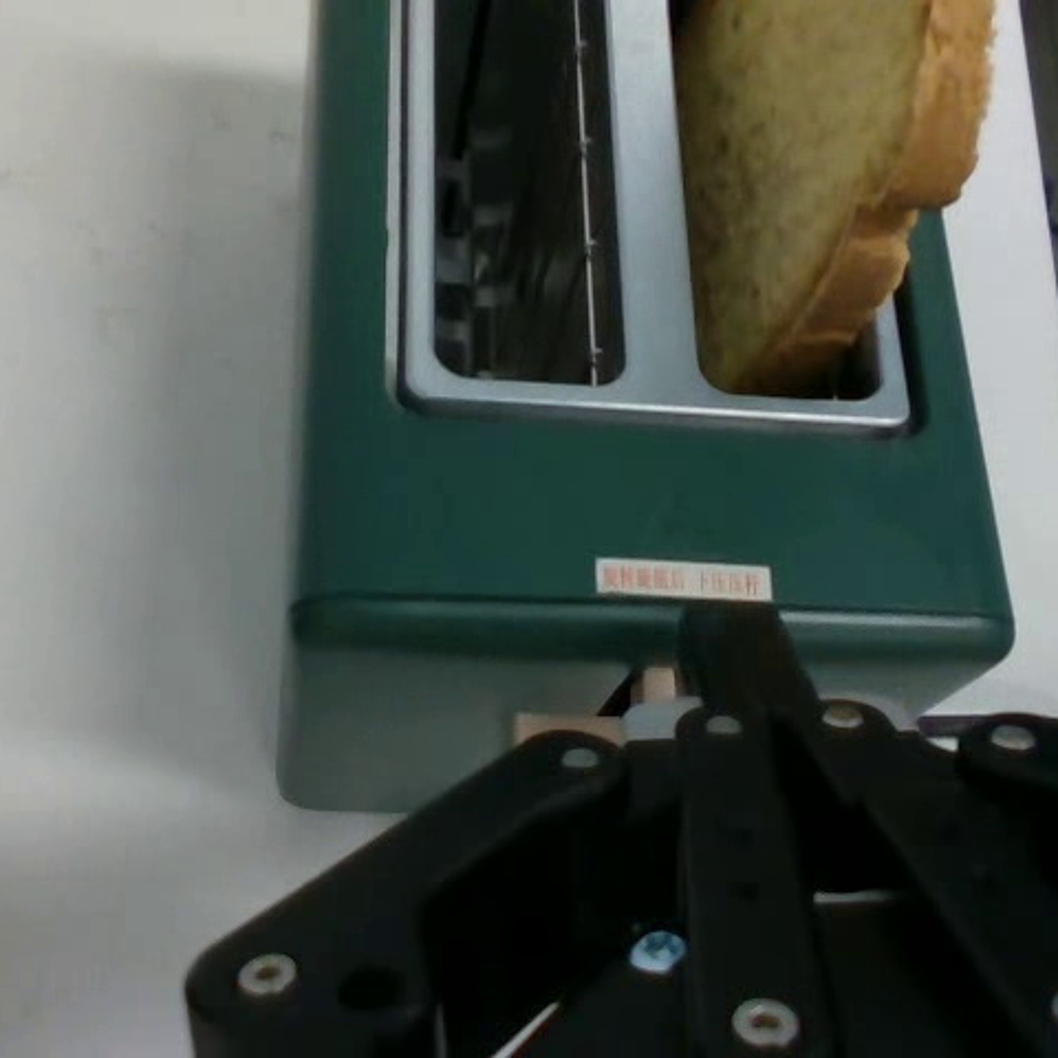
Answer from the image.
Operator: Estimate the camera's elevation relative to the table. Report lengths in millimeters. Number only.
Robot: 381
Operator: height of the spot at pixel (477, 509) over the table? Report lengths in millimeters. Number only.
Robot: 172
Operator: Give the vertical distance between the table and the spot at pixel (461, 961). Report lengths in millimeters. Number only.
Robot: 250
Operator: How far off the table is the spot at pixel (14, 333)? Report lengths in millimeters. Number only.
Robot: 0
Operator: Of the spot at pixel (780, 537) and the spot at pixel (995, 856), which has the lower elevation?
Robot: spot at pixel (780, 537)
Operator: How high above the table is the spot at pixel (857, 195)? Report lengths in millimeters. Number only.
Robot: 192
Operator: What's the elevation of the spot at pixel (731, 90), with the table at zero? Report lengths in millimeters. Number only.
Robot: 153
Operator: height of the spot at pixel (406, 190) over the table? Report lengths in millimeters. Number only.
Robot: 167
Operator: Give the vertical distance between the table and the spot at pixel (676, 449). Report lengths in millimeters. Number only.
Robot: 172
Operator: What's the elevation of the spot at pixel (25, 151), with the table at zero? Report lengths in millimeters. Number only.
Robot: 0
